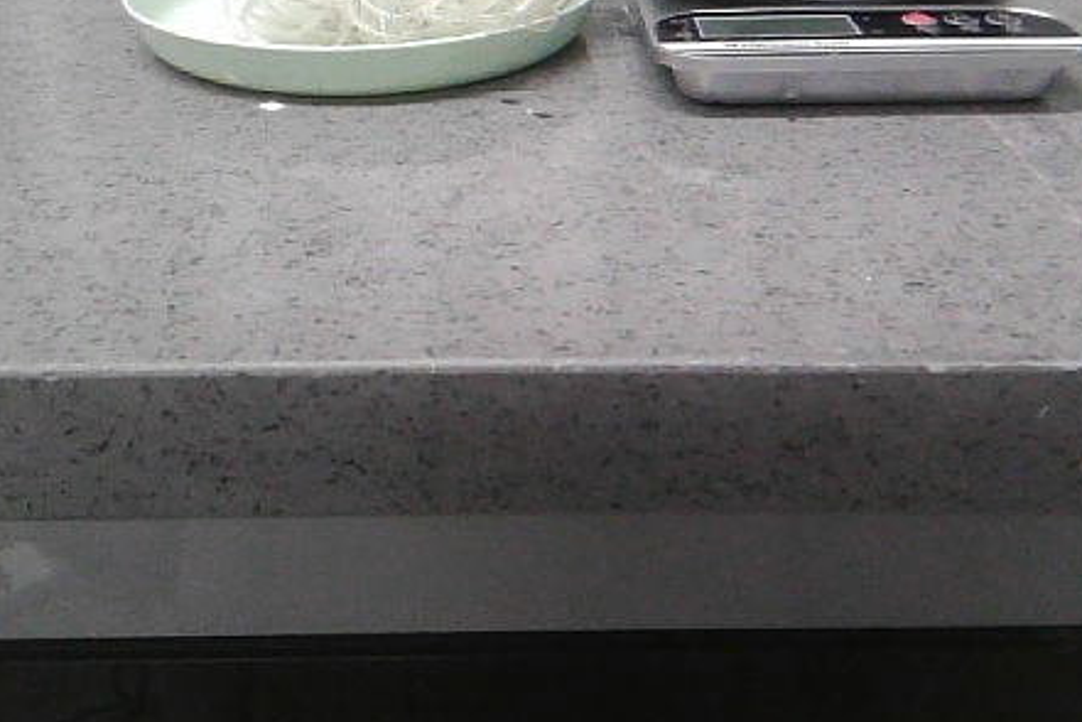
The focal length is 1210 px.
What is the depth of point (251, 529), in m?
0.296
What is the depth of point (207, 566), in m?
0.300
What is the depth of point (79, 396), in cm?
26.1
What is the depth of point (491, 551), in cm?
30.0
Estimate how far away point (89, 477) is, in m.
0.268
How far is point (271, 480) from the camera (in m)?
0.269
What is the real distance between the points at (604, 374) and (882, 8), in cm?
23.1
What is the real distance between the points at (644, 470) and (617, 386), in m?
0.022
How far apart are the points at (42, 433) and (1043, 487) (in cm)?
22.2
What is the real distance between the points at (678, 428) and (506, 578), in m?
0.071
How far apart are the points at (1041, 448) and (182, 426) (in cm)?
18.9
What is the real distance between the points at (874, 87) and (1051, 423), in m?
0.153
